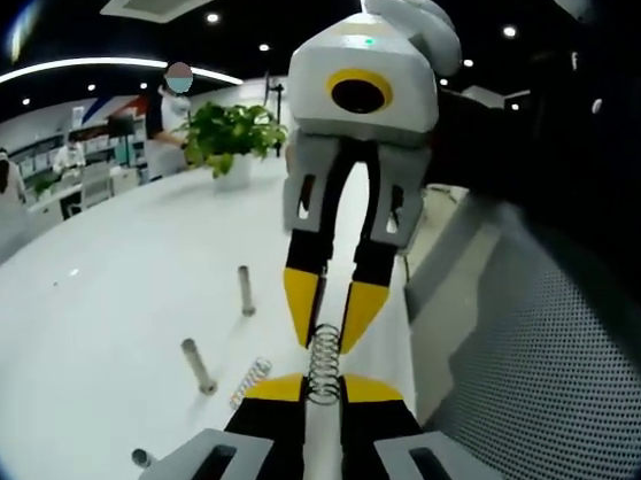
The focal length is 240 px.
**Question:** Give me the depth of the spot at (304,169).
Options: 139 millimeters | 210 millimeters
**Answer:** 139 millimeters

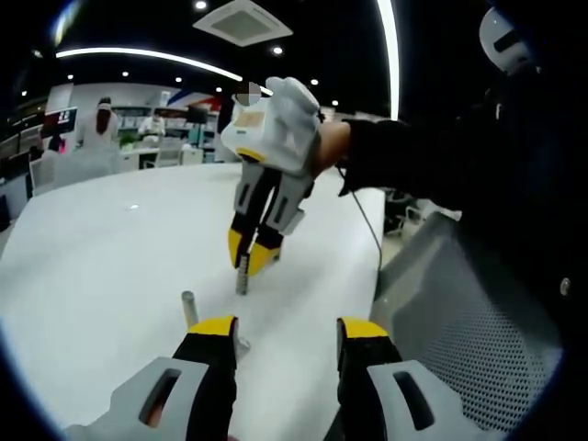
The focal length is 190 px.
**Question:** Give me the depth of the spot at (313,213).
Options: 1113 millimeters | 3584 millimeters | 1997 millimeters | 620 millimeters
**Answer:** 620 millimeters

